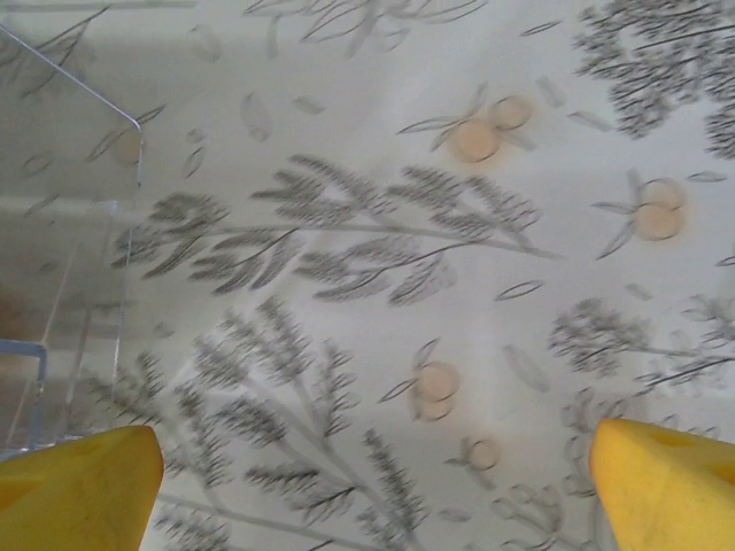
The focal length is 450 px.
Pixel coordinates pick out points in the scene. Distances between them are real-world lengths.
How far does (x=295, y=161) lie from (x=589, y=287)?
0.258 ft

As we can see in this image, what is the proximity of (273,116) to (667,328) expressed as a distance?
11.0cm

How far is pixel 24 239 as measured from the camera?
116mm

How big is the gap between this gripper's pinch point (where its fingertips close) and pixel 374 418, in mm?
15

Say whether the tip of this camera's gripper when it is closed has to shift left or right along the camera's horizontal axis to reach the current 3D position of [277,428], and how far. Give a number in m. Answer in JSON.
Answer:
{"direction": "left", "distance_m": 0.024}

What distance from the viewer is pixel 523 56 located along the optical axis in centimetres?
11.2

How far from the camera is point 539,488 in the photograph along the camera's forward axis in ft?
0.344

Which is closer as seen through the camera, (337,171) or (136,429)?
(136,429)

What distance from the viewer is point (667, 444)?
0.253 feet

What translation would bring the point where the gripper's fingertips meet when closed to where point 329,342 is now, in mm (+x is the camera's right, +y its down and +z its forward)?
(-11, -19, 16)

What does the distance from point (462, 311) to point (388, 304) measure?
0.018m

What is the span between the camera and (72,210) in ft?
0.379

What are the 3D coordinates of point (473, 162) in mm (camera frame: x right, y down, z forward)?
(25, -28, 111)

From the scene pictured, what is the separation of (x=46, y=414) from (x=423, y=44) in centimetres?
13.4

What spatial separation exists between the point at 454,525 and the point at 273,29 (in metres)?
0.132

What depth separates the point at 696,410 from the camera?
0.104 metres

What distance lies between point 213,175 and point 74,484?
0.074 metres

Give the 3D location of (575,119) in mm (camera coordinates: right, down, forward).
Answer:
(51, -38, 110)

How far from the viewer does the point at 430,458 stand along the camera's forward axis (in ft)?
0.350

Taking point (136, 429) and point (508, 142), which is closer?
point (136, 429)

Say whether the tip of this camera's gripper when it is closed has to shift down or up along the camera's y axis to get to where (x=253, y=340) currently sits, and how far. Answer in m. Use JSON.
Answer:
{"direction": "up", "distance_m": 0.020}

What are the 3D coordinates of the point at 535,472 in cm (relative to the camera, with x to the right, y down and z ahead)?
(3.9, 4.7, 10.5)

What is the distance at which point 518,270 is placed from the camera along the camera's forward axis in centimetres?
10.8

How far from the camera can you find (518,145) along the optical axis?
0.110 meters
